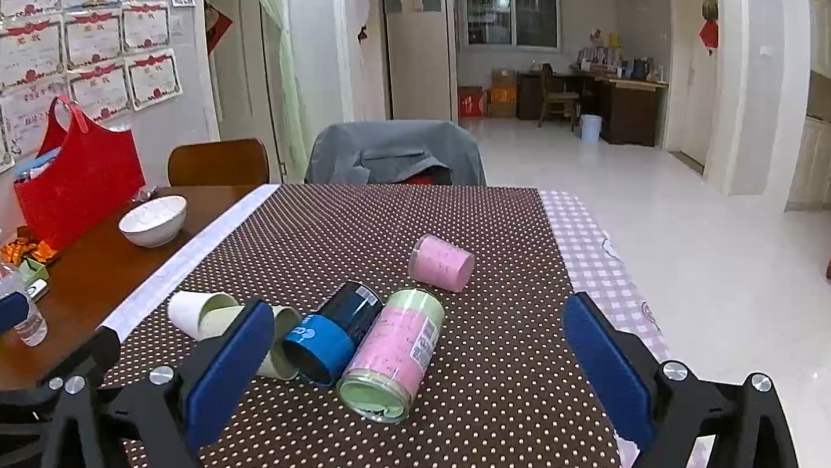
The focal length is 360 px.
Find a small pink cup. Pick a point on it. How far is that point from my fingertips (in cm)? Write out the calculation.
Where the fingertips would meet: at (421, 298), depth ≈ 12.9 cm
Small pink cup: at (441, 263), depth ≈ 44.2 cm
Ahead = object depth − fingertip depth = 44.2 − 12.9 = 31.3 cm
Right of the fingertips ≈ 2.8 cm
Down from the fingertips ≈ 4.3 cm
Total distance = √(ahead² + right² + down²) = √(31.3² + 2.8² + 4.3²) = 31.7 cm
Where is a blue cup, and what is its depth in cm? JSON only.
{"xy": [330, 333], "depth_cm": 32.1}
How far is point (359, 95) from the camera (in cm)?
265.3
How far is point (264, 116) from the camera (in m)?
2.318
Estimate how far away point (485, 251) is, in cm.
54.2
